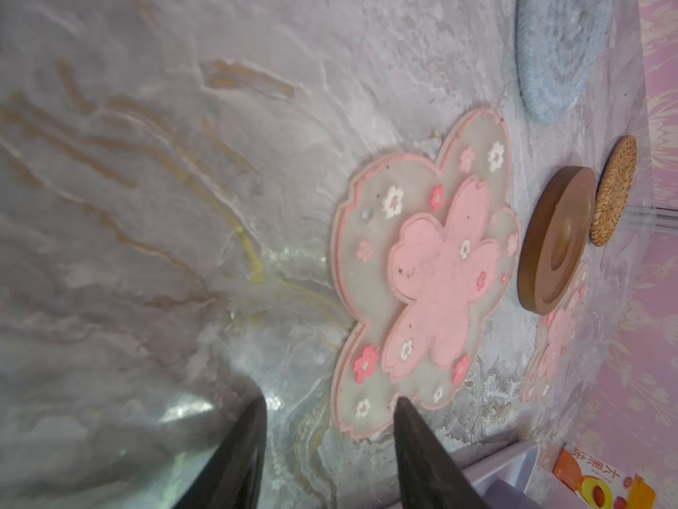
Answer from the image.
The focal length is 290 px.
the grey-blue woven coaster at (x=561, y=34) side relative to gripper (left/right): right
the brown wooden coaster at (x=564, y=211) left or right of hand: right
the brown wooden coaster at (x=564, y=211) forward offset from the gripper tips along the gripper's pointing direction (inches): 5.1
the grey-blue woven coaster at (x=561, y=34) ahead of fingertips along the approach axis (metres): 0.114
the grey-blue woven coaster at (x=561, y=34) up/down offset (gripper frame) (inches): up by 4.5
